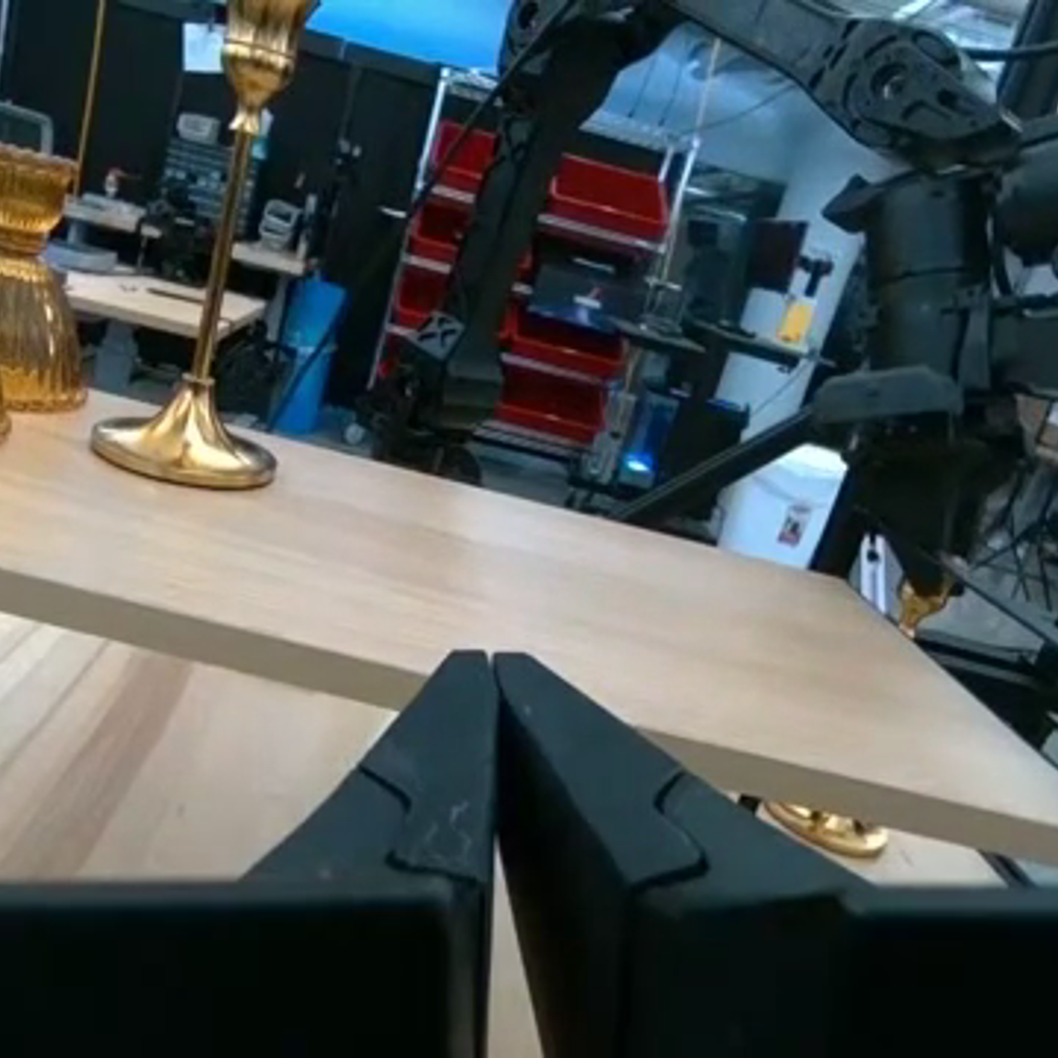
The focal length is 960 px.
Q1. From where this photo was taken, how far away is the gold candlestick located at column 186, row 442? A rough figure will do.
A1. around 34 cm

